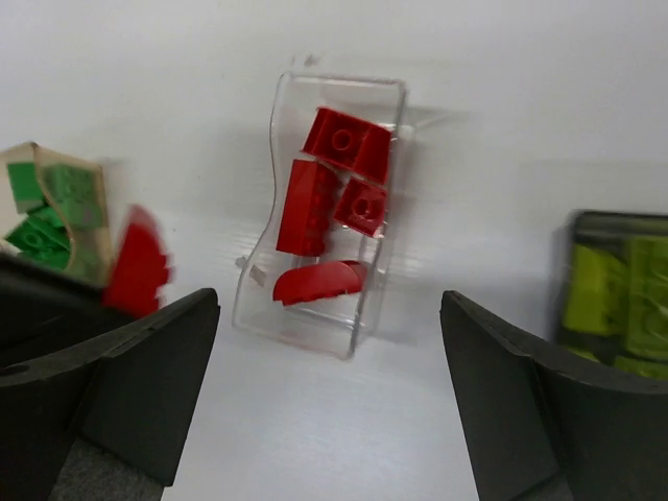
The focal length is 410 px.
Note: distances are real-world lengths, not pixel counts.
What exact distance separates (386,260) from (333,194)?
0.197ft

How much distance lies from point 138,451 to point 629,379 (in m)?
0.105

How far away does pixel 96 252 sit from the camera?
14.17 inches

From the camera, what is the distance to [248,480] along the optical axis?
316 mm

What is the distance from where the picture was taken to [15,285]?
0.152 meters

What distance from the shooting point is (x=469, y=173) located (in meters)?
0.276

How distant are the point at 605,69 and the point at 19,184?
44.0cm

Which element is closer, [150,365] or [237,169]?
[150,365]

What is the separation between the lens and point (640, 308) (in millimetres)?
219

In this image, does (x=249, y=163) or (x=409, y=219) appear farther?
(x=249, y=163)

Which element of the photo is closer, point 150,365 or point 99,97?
point 150,365

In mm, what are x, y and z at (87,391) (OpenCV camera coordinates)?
(-48, 27, 76)

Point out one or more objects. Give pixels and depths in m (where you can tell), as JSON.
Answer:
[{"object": "grey bin", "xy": [568, 262], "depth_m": 0.232}, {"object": "clear bin", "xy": [302, 325]}]

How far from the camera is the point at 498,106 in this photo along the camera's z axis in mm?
272

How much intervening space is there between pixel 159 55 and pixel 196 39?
4.0 centimetres

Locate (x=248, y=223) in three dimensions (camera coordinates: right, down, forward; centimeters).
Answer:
(-7.5, -1.9, 32.6)

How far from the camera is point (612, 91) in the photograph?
9.87 inches

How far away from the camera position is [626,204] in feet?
0.809
